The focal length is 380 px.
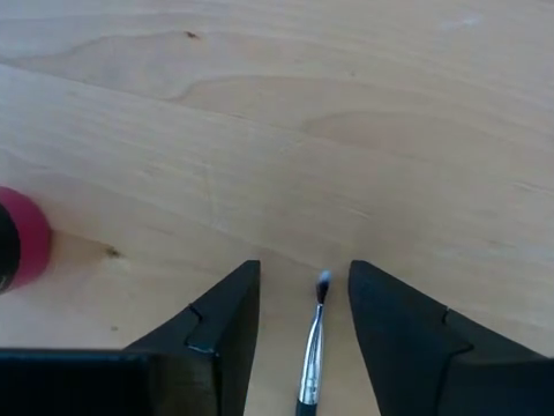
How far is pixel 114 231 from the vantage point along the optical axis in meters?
0.10

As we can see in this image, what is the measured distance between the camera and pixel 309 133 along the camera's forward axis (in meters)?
0.09

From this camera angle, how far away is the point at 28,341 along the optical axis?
10.2 cm

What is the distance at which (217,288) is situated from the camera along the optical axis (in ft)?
0.28

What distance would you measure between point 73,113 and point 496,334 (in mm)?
104

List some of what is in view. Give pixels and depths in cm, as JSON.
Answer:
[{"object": "thin paintbrush", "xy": [312, 346], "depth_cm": 9.6}]

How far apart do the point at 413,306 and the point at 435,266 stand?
0.02 m

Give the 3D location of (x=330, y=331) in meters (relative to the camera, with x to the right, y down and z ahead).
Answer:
(0.014, 0.032, 0.096)

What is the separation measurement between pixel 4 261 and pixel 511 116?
121 millimetres

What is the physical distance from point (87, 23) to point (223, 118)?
40 millimetres

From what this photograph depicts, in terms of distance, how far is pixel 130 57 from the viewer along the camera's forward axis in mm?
90

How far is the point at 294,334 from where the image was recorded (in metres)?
0.10

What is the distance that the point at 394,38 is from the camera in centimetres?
8.6

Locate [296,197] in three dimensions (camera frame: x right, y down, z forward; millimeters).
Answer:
(5, -3, 92)

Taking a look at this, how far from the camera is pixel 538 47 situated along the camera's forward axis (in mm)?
84
